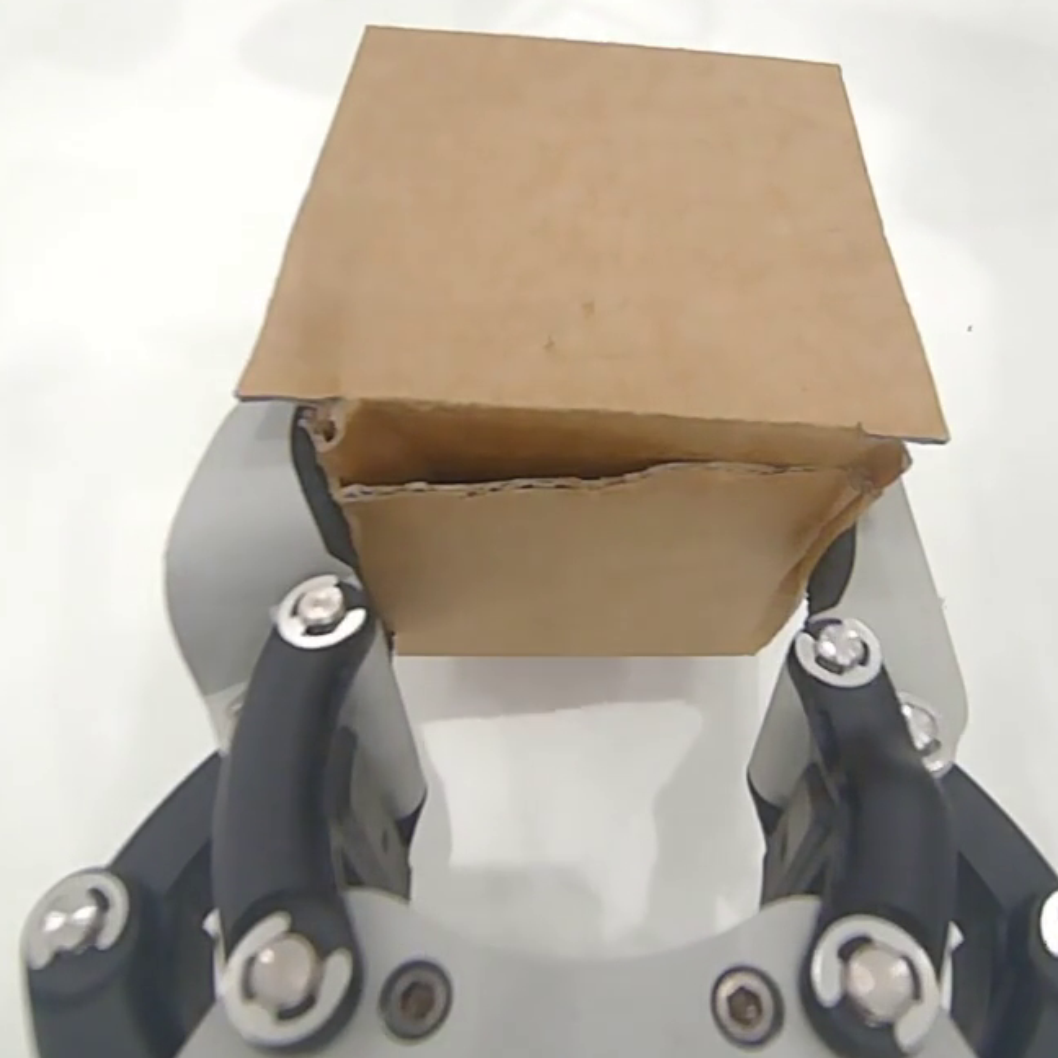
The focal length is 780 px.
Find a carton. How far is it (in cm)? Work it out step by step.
Position in the image: (582, 270)
Opposite edges: (260, 331), (933, 380)
Size in pixels = sqrt((933 - 260)^2 + (380 - 331)^2) = 675 px
Real size: about 8.1 cm
Distance = focal length * real size / size in pixels = 780 * 8.1 / 675 = 9.4 cm
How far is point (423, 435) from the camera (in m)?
0.092
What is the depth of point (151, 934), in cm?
7.4
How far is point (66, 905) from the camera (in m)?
0.073
